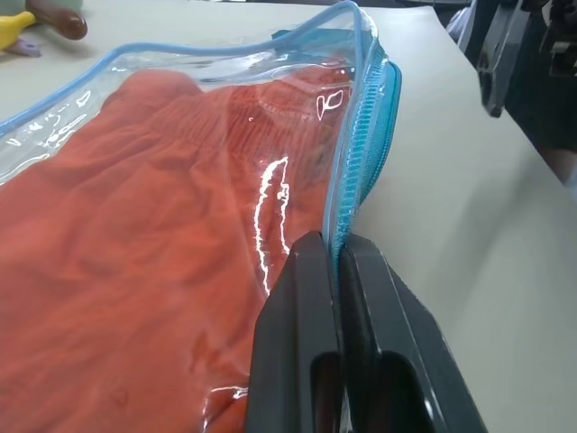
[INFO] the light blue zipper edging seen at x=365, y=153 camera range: 93 millimetres
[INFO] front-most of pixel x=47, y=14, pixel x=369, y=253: pixel x=369, y=253
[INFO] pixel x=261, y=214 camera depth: 127 millimetres
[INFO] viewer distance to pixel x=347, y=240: 79 millimetres
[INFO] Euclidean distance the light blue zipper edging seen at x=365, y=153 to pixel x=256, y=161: 65 millimetres
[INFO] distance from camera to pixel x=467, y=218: 219 millimetres
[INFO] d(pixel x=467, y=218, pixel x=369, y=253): 172 millimetres
